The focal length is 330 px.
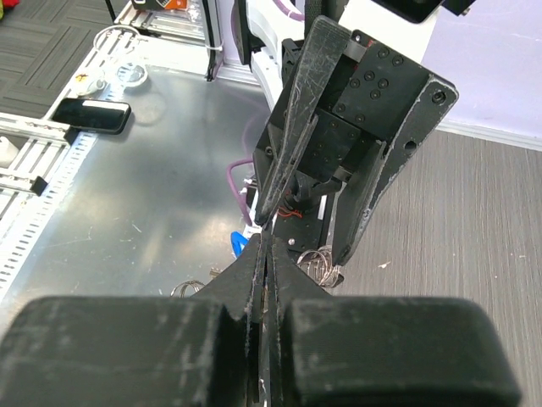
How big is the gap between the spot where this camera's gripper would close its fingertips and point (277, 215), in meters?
0.43

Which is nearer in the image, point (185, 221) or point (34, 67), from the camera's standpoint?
point (185, 221)

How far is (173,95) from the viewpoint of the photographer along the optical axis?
0.70 m

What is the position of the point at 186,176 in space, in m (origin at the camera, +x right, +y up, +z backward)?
(-0.159, 0.049, -0.615)

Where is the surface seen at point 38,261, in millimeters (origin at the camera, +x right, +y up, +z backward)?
(-384, -96, -538)

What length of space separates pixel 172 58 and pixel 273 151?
650 mm

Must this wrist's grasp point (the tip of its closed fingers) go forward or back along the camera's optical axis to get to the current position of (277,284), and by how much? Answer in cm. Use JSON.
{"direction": "back", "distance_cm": 6.1}

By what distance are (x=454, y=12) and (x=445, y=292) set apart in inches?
18.13

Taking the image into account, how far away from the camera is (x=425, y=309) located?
3.4 centimetres

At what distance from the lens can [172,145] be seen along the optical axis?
0.65 m

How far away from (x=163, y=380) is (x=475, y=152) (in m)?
0.76

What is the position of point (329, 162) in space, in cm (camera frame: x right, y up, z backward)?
(4.0, 2.9, -23.3)

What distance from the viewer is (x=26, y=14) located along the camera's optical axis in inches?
78.47

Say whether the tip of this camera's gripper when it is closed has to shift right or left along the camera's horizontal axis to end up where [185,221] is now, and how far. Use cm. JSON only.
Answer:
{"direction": "left", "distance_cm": 14.7}

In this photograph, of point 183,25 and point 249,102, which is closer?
point 249,102

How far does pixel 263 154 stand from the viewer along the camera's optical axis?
23.3 cm

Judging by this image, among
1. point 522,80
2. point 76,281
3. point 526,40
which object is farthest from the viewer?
point 522,80

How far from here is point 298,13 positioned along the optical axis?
1.369 ft

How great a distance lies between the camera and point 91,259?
0.54m

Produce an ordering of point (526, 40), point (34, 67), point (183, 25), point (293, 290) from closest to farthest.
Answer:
point (293, 290)
point (526, 40)
point (183, 25)
point (34, 67)

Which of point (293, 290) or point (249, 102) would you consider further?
point (249, 102)

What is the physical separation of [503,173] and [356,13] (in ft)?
1.94

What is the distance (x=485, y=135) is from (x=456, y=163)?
11.2 centimetres

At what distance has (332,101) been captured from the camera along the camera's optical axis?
21.2 cm

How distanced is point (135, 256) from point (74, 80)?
41.7 centimetres

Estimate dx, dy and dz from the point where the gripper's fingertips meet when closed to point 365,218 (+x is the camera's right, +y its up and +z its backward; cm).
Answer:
(5.5, 0.9, -3.7)

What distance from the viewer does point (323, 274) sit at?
538 mm
